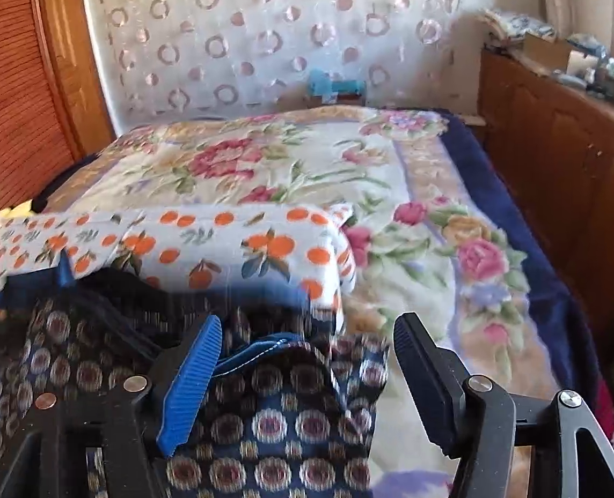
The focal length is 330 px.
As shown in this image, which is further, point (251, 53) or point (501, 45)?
point (251, 53)

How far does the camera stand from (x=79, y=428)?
0.056 meters

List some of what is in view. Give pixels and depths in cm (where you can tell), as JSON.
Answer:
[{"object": "wooden cabinet", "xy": [605, 191]}, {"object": "circle-print curtain", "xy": [282, 2], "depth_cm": 143.8}, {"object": "floral blanket", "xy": [310, 157], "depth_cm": 95.4}]

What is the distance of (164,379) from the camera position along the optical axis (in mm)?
77

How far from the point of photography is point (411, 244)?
0.650m

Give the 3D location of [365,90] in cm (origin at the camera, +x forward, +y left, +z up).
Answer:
(167.7, -32.7, 87.6)

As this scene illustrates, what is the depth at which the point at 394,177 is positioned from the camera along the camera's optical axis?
2.760ft

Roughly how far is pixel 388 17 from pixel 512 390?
5.859 feet

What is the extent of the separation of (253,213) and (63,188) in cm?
93.9

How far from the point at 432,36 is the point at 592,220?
4.192 ft

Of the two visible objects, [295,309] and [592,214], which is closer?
[295,309]

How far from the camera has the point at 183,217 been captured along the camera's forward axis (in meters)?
0.336

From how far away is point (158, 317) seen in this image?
0.238 metres

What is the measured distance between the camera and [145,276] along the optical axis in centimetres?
27.8

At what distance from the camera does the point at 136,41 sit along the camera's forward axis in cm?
157.0

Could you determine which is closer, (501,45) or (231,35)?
(501,45)

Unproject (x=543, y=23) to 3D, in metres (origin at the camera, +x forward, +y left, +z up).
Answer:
(1.048, -1.200, 1.114)

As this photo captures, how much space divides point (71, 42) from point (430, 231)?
7.291 feet
